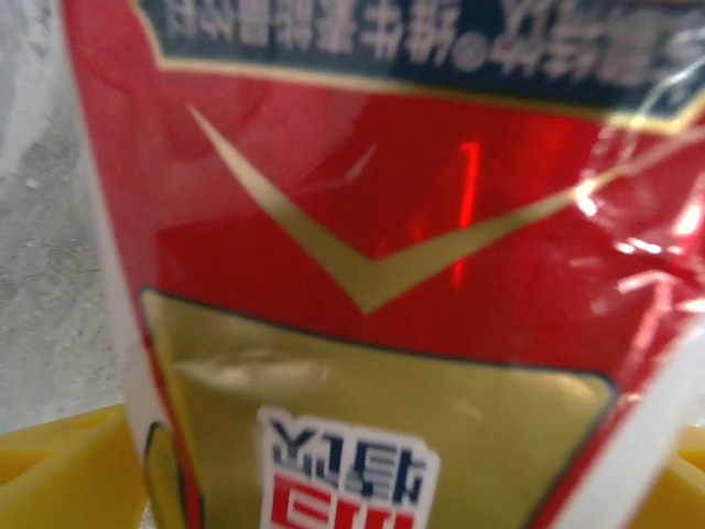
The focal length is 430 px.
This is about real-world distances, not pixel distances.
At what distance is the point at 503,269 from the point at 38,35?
3.89 inches

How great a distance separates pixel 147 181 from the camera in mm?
35

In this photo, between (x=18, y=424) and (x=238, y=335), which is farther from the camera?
(x=18, y=424)

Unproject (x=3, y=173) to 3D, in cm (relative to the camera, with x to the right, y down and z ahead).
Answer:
(-7.7, -2.0, 9.3)

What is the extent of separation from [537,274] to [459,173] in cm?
1.0

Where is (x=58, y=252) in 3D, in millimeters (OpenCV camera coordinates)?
(-70, -3, 99)

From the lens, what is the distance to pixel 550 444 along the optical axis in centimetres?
3.8

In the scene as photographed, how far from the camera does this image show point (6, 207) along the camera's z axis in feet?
0.314

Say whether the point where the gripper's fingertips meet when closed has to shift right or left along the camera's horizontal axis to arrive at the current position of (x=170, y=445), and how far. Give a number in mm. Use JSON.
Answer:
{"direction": "left", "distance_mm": 21}

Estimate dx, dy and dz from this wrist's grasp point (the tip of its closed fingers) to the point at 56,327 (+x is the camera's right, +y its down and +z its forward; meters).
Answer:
(-0.077, -0.019, 0.014)

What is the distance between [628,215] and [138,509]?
0.323ft

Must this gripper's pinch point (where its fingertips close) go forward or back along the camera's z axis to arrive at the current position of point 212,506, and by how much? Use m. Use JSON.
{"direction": "back", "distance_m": 0.047}

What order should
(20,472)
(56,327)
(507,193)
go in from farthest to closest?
(56,327) → (20,472) → (507,193)

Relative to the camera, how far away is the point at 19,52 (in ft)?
0.275

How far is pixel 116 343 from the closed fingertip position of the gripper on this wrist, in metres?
0.066

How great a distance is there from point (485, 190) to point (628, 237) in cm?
1.2

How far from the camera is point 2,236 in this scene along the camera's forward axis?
98 millimetres

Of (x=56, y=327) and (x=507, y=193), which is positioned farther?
(x=56, y=327)

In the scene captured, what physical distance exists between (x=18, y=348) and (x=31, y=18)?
78 mm

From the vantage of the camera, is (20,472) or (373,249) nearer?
(373,249)

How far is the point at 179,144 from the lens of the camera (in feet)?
0.112

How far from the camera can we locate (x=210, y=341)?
0.128 ft

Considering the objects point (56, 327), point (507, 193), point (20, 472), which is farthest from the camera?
point (56, 327)

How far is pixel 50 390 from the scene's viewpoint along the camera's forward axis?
0.373ft

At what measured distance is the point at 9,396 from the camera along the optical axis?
0.114 meters

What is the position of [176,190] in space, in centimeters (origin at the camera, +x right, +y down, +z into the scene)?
(-1.5, -0.6, 3.5)

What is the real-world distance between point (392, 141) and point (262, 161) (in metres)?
0.010
